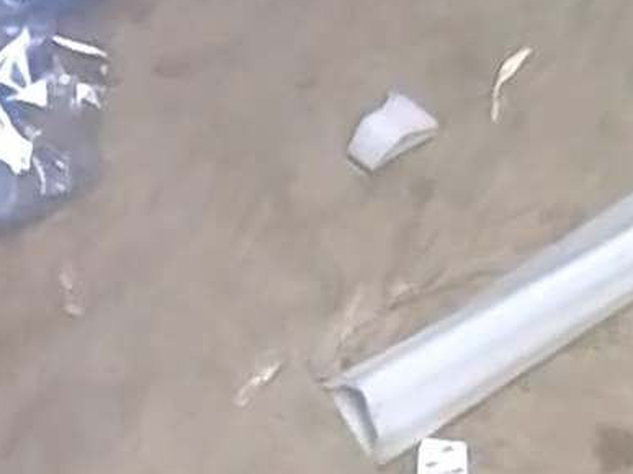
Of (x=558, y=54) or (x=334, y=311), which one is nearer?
(x=334, y=311)

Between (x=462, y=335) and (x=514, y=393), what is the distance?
9.1 centimetres

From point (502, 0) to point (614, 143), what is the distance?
0.211 meters

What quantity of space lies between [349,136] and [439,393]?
311 mm

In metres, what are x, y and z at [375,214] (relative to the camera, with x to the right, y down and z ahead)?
(0.062, -0.024, 1.429)

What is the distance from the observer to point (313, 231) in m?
1.409

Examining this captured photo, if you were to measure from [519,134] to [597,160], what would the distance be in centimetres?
10.1

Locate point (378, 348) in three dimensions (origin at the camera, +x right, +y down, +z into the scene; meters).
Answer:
(0.063, 0.119, 1.350)

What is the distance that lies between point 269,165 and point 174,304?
0.205 meters

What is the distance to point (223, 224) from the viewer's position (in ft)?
4.558

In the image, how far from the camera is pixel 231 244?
1379 millimetres

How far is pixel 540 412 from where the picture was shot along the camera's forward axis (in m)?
1.364

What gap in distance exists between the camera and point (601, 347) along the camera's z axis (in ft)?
4.588

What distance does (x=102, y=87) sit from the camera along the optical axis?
142.0cm

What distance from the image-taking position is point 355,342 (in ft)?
4.434

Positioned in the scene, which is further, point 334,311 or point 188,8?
point 188,8

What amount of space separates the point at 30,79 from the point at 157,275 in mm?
282

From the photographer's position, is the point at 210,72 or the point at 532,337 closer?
the point at 532,337

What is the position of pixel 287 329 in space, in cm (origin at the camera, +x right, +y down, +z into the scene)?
(-3.3, 9.9, 135.3)

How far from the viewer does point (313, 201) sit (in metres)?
1.424

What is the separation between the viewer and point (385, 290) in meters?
1.383
